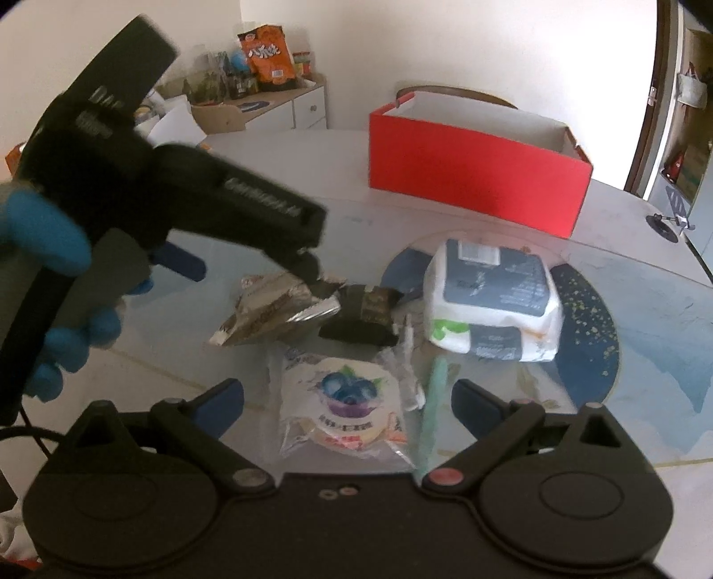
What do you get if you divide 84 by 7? Twelve
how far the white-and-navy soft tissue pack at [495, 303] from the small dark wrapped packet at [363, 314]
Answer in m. 0.098 meters
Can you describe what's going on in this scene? A gripper is reaching over a pale tabletop where several packaged items are grouped together, and part of another black device with blue tips shows at the left. An open box sits toward the back of the table, with a white wall and a small cabinet behind it.
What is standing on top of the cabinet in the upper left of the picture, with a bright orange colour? An orange snack bag
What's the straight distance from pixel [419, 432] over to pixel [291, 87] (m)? 1.169 meters
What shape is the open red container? It is a rectangular box.
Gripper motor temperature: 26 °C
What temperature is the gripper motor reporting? The gripper motor is reporting 26 °C.
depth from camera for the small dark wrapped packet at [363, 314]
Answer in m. 0.231 meters
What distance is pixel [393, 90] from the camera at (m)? 1.060 meters
